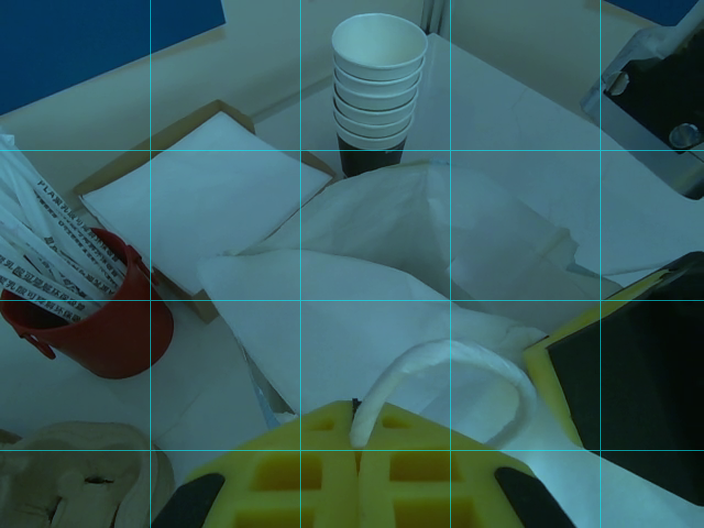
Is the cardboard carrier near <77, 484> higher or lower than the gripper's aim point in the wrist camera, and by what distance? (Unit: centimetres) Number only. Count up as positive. -21.0
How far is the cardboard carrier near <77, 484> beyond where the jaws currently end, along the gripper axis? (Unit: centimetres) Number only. 14.2
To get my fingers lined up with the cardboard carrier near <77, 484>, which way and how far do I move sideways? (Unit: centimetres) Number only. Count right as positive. -20.4
